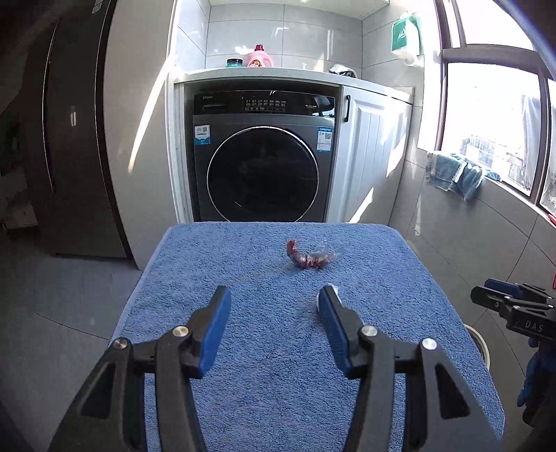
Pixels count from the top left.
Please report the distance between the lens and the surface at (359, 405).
Around 4 centimetres
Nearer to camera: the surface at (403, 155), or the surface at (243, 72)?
The surface at (243, 72)
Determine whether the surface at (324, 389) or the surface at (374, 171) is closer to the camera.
The surface at (324, 389)
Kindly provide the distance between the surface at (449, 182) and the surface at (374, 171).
Around 40 centimetres
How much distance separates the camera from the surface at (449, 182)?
Around 63 centimetres
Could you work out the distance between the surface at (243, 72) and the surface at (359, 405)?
Around 94 centimetres
